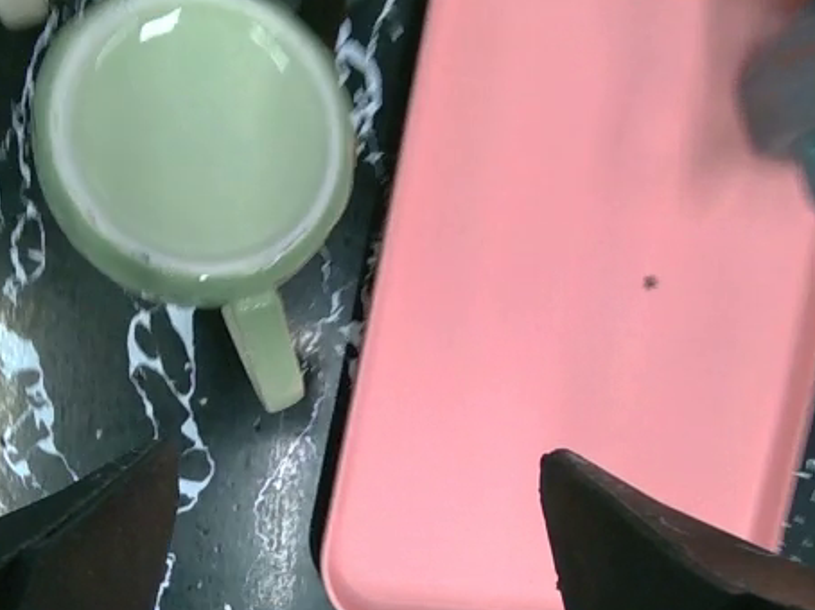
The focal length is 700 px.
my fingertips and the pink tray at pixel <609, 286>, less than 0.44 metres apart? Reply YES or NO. YES
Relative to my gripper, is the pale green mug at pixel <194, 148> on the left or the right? left
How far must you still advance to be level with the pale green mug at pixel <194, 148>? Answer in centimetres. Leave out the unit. 7.2
